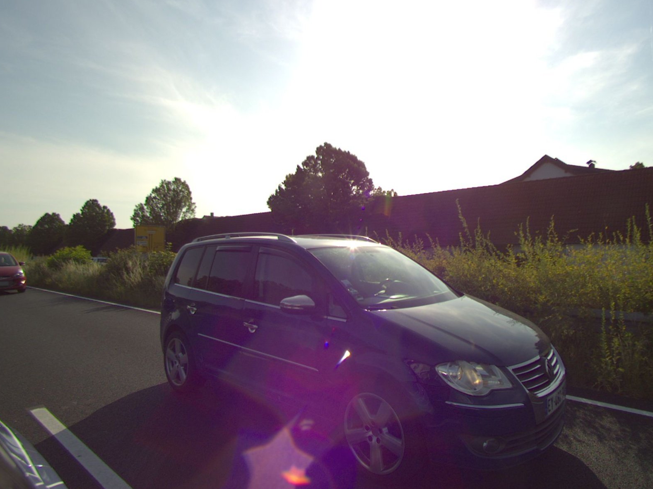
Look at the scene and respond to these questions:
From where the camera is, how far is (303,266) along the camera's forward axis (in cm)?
523

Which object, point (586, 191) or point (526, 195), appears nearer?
point (586, 191)

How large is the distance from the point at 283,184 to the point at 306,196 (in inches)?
131

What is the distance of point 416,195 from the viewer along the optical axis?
104 feet

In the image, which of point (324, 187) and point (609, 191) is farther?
point (324, 187)

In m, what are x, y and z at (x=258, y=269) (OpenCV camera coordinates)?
(-0.92, 0.33, 5.67)

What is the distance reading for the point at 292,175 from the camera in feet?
106

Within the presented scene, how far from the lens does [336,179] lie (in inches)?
1279

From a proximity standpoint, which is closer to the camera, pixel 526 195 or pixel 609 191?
pixel 609 191

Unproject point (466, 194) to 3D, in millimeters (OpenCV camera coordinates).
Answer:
(9798, -3401, 28446)

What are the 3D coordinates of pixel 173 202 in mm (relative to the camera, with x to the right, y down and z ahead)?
(-19168, -5180, 53154)

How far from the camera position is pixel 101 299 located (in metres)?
13.8

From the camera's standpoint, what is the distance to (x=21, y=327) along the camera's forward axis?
867 cm

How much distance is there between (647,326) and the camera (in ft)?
14.2

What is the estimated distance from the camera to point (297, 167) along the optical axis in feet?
108

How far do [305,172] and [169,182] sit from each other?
28895mm

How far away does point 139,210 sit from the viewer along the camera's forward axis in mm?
53165

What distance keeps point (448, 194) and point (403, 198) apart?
3964mm

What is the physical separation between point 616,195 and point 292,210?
2105 cm

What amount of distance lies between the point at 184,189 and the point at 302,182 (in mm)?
28757

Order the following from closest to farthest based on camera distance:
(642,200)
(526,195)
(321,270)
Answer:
1. (321,270)
2. (642,200)
3. (526,195)

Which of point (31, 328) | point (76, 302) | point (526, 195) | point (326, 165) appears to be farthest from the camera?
point (326, 165)

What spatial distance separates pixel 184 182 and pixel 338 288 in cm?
5663
